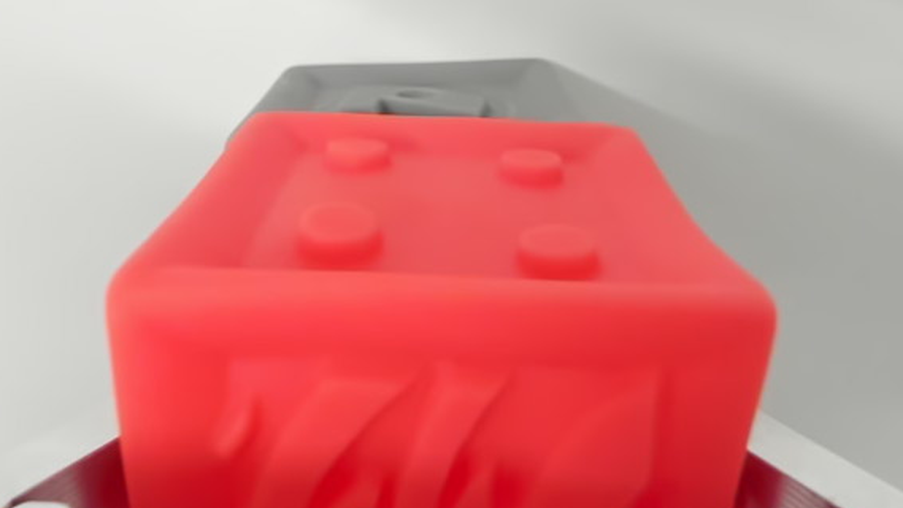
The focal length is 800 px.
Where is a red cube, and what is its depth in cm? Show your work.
Pixel: (395, 316)
Edge pixels: (110, 316), (773, 316)
Apparent span = 773 - 110 = 663 px
True span ≈ 5.6 cm
Distance from the camera = focal length · true span / apparent span = 800 · 5.6 / 663 = 6.8 cm
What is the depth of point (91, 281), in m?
0.18
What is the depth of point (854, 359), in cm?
18.4
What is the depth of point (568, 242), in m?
0.07
